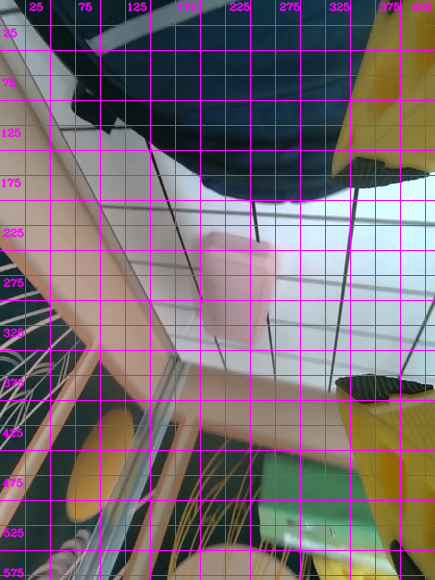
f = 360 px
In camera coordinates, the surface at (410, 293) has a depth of 40.6 centimetres.
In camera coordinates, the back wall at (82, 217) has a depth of 46.1 centimetres.
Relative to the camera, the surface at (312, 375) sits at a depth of 63.1 centimetres.
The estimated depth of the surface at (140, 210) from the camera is 43.1 centimetres.
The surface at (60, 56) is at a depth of 24.3 centimetres.
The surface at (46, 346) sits 45.1 centimetres from the camera.
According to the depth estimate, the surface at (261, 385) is 72.9 centimetres from the camera.
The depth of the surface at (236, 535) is 59.3 centimetres.
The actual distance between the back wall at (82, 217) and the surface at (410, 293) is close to 41.2 centimetres.
